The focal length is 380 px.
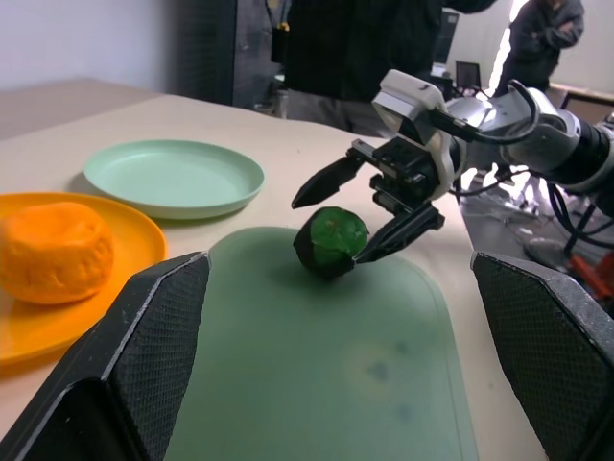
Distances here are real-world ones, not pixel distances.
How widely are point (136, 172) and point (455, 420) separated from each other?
40.2 centimetres

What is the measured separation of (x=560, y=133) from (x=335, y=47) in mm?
726

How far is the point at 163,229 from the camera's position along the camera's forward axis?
13.98 inches

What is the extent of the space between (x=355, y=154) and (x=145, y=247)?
0.191 meters

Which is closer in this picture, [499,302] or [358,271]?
[499,302]

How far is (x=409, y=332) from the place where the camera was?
28.1cm

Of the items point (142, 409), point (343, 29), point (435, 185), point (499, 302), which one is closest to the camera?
point (142, 409)

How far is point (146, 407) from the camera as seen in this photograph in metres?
0.064

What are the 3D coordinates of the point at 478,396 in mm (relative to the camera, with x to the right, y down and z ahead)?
(110, 106, 242)

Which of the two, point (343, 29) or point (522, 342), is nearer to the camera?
point (522, 342)

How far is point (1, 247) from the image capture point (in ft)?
0.706

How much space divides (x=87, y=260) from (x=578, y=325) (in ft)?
0.827

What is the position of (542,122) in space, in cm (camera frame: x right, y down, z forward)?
(20.3, -9.5, 32.3)

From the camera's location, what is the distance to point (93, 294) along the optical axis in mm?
257

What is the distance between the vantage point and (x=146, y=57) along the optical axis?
40.33 inches

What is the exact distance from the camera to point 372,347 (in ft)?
0.861

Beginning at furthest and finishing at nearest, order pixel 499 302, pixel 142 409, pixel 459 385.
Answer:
pixel 459 385 > pixel 499 302 > pixel 142 409

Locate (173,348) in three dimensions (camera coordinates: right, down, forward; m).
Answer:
(-0.027, 0.023, 0.075)

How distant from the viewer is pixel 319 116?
965mm

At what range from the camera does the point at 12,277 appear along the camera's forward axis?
0.713 feet

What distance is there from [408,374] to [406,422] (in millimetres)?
36

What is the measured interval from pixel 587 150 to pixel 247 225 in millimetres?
323
